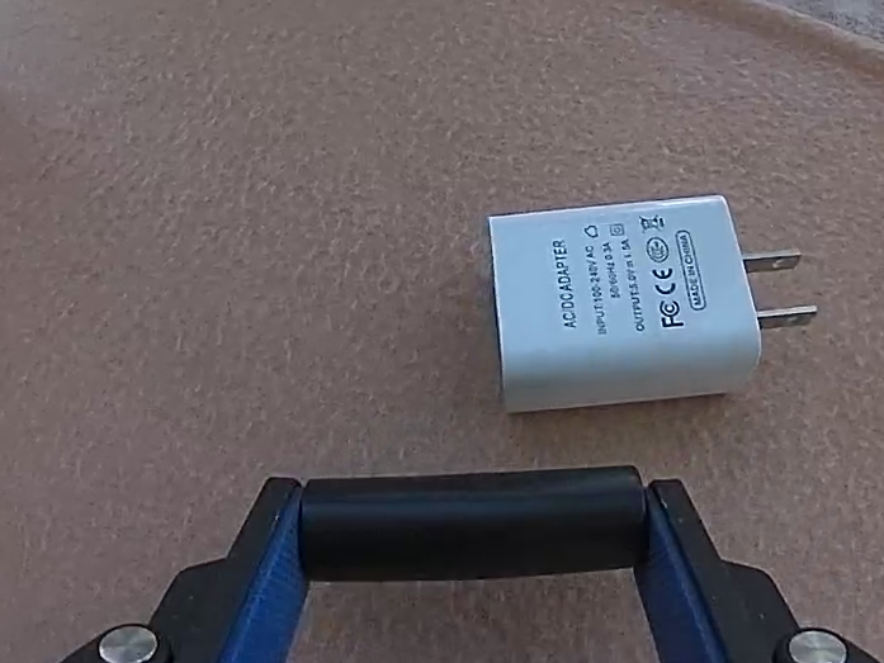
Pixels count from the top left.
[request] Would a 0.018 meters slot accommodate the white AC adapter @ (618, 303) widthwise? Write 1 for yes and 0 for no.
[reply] 0
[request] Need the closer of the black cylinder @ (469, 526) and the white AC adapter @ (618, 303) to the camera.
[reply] the black cylinder
